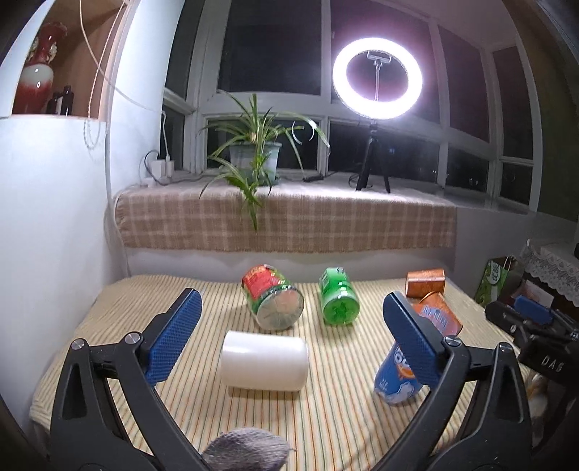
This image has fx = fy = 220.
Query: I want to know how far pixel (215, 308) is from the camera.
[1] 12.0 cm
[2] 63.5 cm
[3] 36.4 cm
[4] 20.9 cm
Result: [3]
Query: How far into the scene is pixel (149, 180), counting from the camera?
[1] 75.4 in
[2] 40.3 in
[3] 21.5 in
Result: [3]
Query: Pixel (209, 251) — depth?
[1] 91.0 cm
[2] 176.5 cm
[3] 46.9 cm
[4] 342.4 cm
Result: [3]
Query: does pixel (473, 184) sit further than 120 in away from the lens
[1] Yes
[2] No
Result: [2]
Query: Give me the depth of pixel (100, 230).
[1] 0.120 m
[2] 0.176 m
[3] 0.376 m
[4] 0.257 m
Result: [3]
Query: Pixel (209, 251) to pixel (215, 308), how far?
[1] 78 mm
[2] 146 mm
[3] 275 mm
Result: [2]
